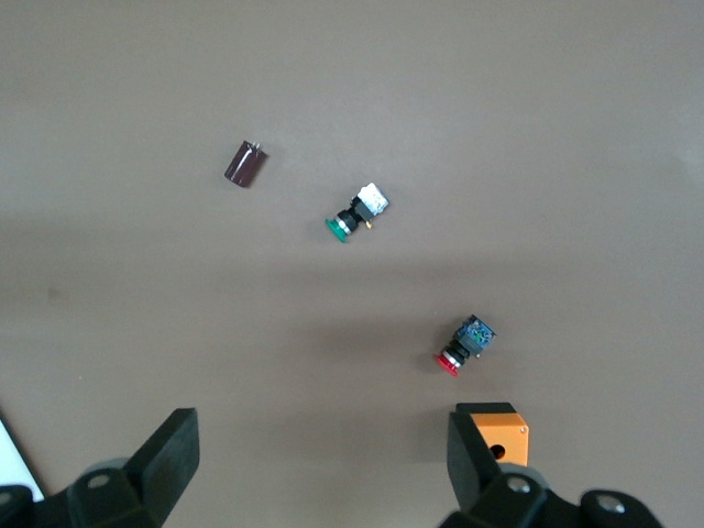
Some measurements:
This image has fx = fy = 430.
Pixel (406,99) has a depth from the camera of 53 cm.
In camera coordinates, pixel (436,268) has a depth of 56 cm.
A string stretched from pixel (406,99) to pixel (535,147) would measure 17 cm.
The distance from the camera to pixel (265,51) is 52 cm.
